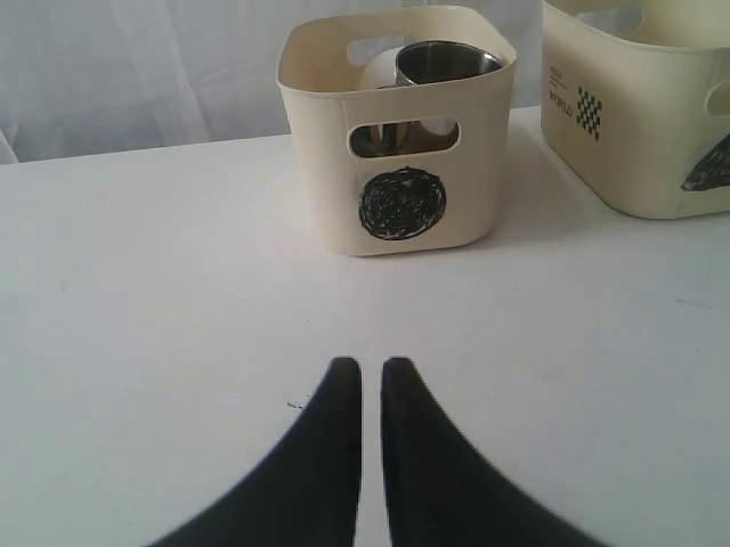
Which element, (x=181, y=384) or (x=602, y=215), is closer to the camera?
(x=181, y=384)

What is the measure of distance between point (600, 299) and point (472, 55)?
224 mm

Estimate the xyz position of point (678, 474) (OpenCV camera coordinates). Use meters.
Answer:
(0.164, 0.118, 0.295)

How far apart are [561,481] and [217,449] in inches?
7.66

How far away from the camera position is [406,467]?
0.076m

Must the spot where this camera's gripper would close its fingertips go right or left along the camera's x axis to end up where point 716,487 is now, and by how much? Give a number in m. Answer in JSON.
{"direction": "right", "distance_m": 0.178}

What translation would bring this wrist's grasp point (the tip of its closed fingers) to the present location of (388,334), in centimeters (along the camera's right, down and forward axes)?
(1.6, 2.9, 27.8)

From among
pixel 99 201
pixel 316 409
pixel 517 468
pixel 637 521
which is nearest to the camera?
pixel 316 409

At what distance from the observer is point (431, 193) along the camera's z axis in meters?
0.420

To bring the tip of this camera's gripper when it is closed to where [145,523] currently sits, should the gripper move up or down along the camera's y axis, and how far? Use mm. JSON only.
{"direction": "down", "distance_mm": 115}

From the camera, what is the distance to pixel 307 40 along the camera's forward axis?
0.561 m

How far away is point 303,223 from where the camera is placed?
20.92 inches

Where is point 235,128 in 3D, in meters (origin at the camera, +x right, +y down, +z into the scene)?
(-0.174, -0.164, 0.768)

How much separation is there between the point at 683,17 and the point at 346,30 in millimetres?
347

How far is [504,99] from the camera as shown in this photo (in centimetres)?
38.6

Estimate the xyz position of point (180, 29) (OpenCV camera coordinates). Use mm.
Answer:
(-224, -270, 697)

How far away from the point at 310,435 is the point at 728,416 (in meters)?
0.326

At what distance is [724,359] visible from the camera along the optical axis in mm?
352

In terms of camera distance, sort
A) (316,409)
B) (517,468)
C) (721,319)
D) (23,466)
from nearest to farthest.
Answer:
(316,409) → (517,468) → (23,466) → (721,319)

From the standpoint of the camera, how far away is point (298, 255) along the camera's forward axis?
490 millimetres

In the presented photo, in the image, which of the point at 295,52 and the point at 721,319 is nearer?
the point at 721,319

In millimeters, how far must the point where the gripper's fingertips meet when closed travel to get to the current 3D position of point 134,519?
250

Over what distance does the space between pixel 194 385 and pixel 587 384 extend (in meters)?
0.253

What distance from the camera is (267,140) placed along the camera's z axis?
2.326 feet

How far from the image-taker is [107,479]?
32.6 centimetres

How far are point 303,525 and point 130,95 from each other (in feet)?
2.546
